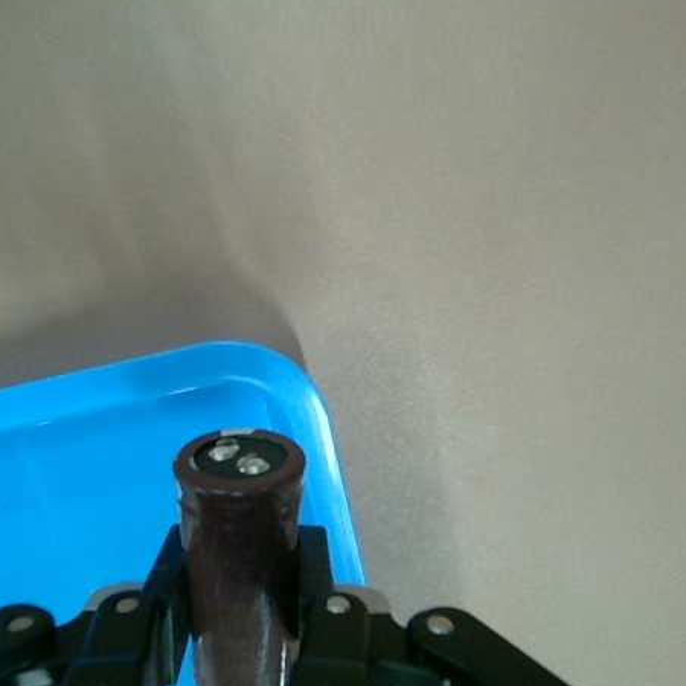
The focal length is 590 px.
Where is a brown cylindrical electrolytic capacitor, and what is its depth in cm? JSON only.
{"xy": [240, 476], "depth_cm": 13.0}
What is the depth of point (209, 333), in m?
0.229
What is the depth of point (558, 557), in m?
0.263
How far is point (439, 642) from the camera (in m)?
0.105
